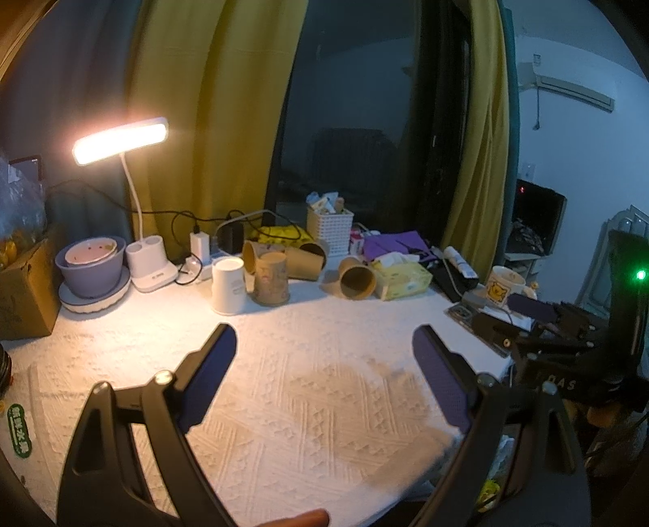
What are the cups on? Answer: A table with a pale, textured cover
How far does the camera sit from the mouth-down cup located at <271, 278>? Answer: 16.4in
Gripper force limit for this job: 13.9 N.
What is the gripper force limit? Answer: The gripper force limit is 13.9 N.
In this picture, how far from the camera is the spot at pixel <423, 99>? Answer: 38.5in
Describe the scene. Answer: Two dark gripper jaws reach over a table with a pale, textured cover. Paper cups, bowls, a lit lamp and assorted small items sit along the far side. Behind them are yellow and blue-grey curtains and a dark window, with an air conditioner on the wall to the right.
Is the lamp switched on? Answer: Yes, the lamp is lit.
